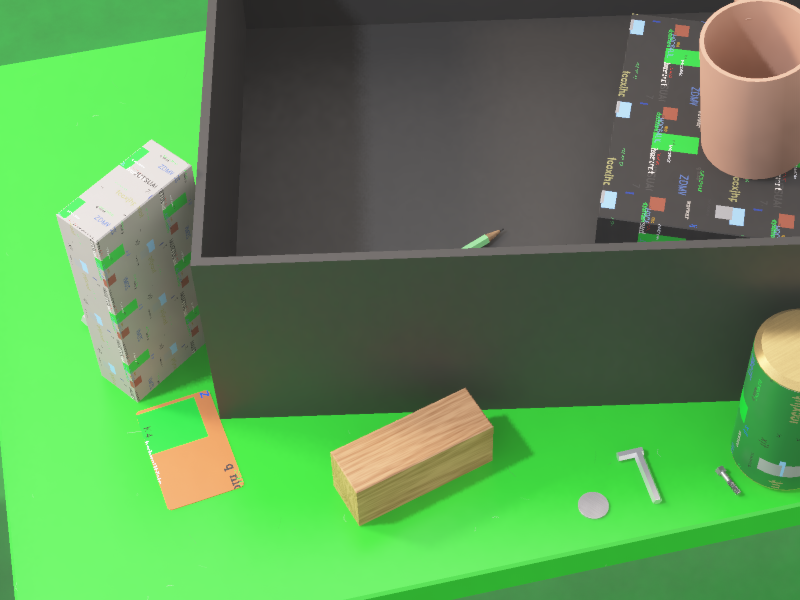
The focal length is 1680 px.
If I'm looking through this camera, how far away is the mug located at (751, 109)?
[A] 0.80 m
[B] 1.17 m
B
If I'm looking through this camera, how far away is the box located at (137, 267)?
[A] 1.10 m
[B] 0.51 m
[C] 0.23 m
A
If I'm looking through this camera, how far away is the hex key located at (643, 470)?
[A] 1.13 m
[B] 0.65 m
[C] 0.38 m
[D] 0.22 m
A
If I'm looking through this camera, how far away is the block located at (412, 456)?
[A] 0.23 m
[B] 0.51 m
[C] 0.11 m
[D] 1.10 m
D
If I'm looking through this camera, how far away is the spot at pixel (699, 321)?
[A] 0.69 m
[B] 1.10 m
B
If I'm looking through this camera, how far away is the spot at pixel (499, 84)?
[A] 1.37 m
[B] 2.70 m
A
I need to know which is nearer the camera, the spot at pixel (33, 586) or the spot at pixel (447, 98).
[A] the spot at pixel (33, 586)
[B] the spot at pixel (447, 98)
A
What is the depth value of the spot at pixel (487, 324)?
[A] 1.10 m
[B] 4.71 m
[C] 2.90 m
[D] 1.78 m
A
